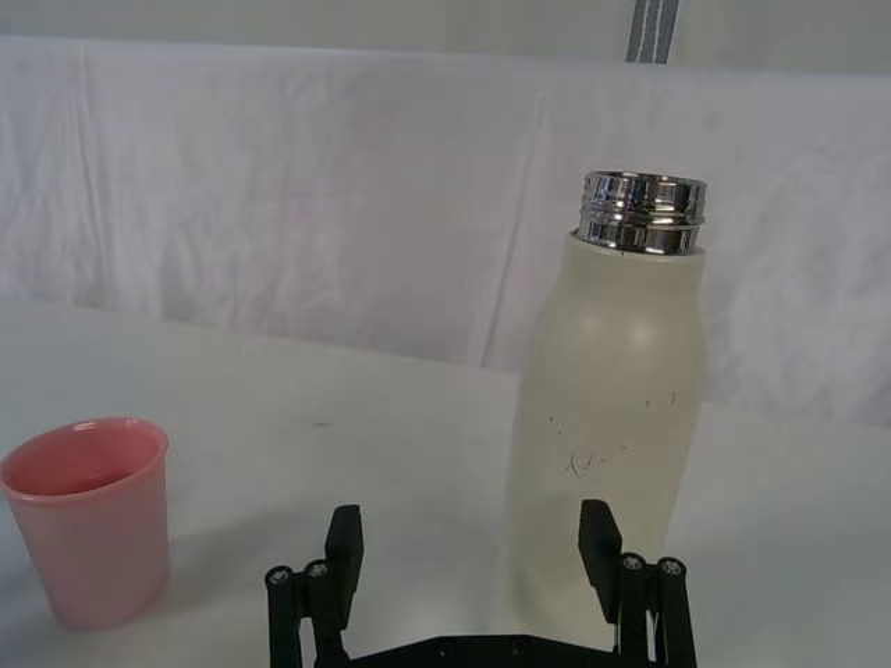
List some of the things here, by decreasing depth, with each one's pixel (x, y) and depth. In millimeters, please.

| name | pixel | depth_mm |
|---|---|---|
| pink cup | [87, 498] | 232 |
| cream metal bottle | [614, 373] | 193 |

